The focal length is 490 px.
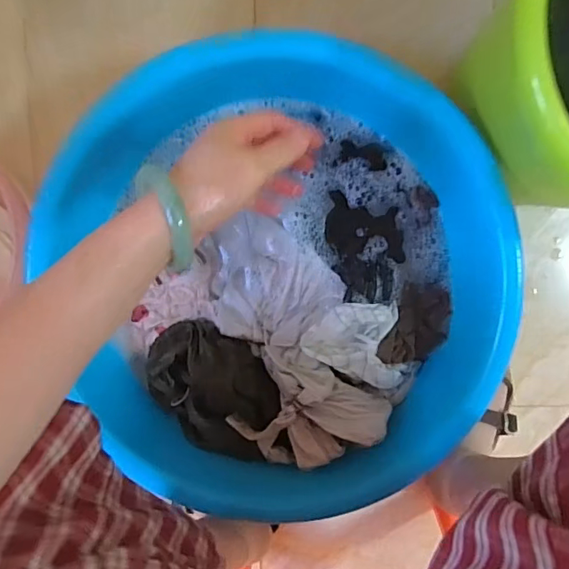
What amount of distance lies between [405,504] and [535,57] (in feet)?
1.94

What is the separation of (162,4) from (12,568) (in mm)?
634

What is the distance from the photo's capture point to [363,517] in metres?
0.71

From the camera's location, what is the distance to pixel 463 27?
2.090ft

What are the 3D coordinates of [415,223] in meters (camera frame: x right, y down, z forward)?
(0.154, -0.072, 0.577)

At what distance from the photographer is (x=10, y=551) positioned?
0.939 ft

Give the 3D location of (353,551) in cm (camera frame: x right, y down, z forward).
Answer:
(10.0, 38.6, 70.9)

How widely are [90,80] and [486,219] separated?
0.54 m

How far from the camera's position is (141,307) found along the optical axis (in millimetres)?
589

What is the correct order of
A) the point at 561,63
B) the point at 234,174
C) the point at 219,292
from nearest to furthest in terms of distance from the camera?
the point at 234,174 < the point at 561,63 < the point at 219,292

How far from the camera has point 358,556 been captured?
70.7 centimetres

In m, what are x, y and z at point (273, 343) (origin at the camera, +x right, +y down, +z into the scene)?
(-0.013, 0.070, 0.582)

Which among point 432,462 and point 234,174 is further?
point 432,462

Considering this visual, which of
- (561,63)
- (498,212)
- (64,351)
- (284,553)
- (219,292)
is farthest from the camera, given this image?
(284,553)

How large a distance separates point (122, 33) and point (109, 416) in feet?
1.61

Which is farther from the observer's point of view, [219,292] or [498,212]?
[219,292]

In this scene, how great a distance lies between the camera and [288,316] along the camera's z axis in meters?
0.60

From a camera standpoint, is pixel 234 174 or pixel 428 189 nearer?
pixel 234 174

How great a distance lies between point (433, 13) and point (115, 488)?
0.66 meters

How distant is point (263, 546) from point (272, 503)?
130 mm

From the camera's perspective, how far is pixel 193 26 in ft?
2.11

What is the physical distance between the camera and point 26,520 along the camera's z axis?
0.33 metres

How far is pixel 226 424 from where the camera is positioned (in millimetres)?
582
